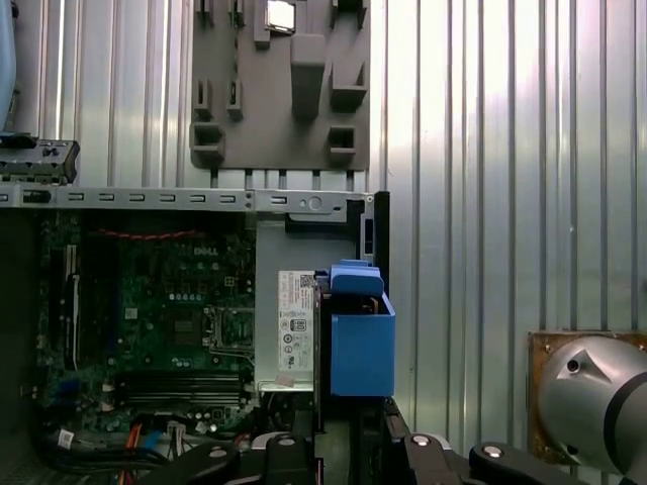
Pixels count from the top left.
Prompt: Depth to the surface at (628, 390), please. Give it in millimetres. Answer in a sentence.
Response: The depth of the surface at (628, 390) is 383 millimetres.

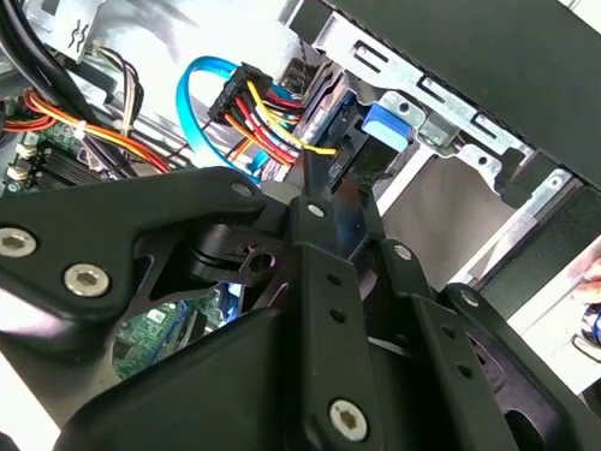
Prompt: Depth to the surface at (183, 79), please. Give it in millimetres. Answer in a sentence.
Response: The depth of the surface at (183, 79) is 180 millimetres.

